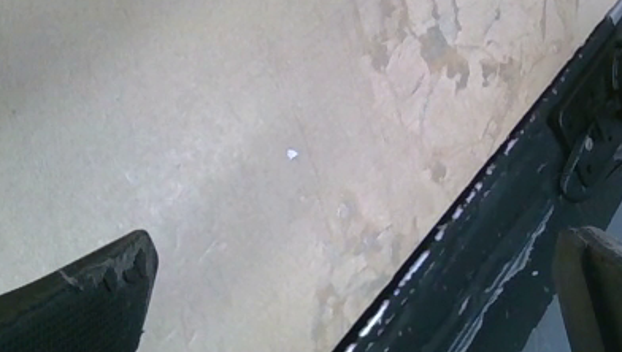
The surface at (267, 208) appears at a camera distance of 335 millimeters.
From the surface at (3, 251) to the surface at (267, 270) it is 115 millimeters.
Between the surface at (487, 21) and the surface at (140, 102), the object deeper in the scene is the surface at (487, 21).
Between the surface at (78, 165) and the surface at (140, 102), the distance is 36 millimeters.
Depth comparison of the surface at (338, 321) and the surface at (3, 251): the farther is the surface at (338, 321).
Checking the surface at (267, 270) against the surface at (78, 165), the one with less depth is the surface at (78, 165).
